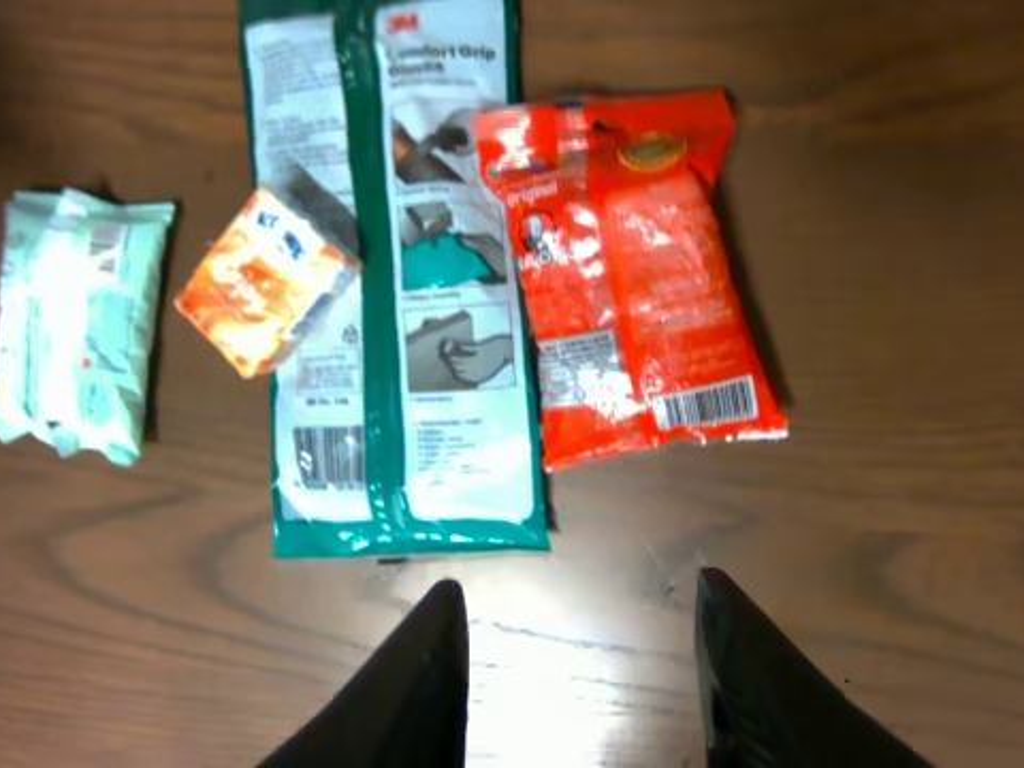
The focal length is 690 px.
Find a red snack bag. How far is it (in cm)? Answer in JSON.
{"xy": [615, 278], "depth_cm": 29.3}
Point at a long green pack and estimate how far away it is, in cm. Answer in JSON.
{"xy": [402, 278], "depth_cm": 31.9}
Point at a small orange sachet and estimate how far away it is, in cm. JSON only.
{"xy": [265, 289], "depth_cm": 30.7}
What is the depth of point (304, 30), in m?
0.321
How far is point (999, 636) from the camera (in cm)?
31.5
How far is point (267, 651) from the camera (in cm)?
35.9
